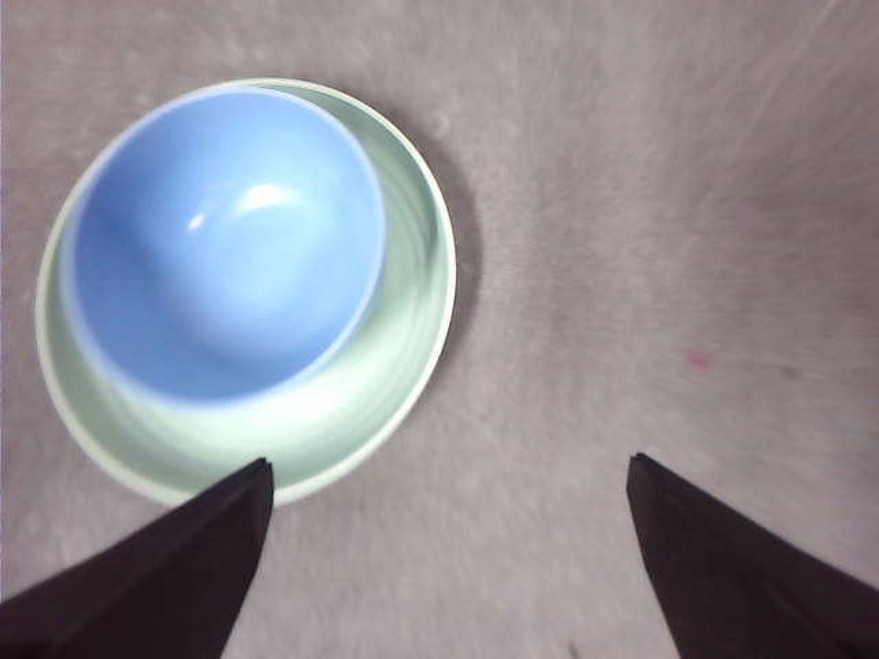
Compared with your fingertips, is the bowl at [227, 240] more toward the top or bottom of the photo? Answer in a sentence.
The bowl at [227, 240] is nearer the top of the photo than the fingertips.
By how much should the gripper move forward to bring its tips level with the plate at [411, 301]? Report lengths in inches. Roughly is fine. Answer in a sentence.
Along the gripper's pointing direction, the plate at [411, 301] lies ahead of the fingertips by 7 in.
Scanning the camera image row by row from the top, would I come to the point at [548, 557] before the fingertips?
No.
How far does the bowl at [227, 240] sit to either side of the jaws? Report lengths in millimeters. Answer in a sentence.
I need to move sideways to line up with the bowl at [227, 240], and the move is 113 mm to the left.
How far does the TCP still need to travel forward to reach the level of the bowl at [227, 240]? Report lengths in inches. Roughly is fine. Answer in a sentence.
The approach depth from the fingertips to the bowl at [227, 240] is about 8 in.
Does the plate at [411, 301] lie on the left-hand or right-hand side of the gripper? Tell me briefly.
Measured against the claw, the plate at [411, 301] lies left.
